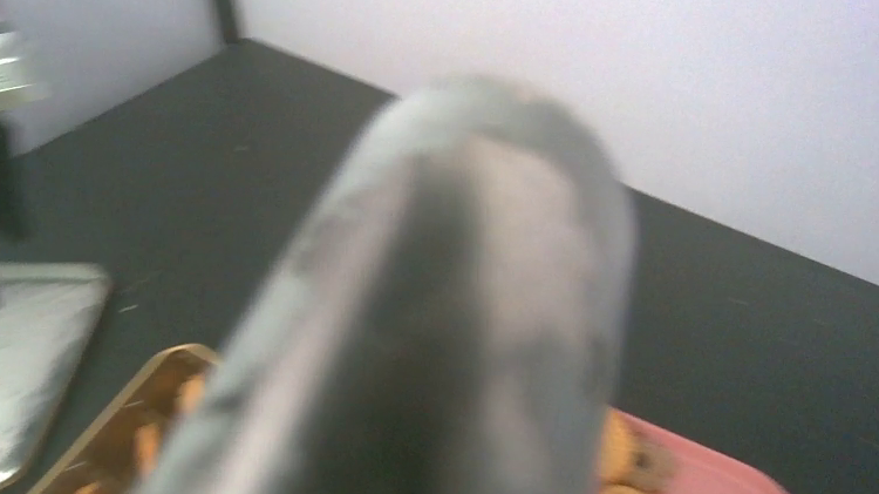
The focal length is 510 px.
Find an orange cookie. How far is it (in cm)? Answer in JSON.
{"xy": [615, 461], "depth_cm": 31.3}
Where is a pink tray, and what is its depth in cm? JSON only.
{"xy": [720, 493], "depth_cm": 32.2}
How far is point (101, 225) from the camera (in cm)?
49.1
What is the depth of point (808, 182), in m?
0.443
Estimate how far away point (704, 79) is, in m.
0.444
